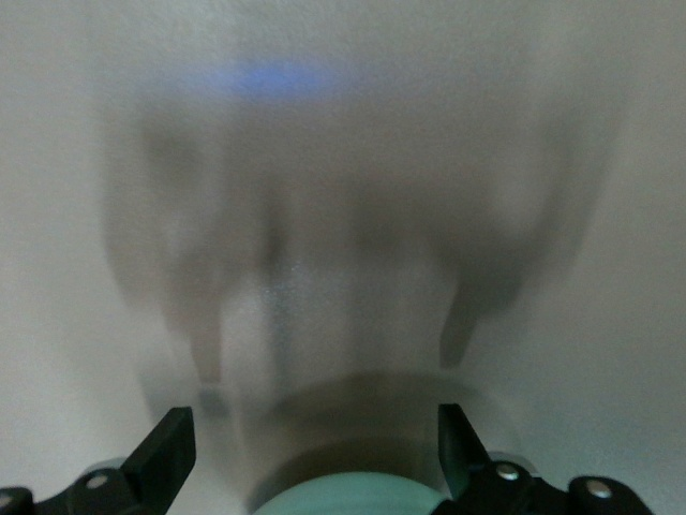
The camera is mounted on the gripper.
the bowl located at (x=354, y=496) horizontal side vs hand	right
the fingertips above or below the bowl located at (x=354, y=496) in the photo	above
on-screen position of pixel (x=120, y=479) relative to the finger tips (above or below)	below
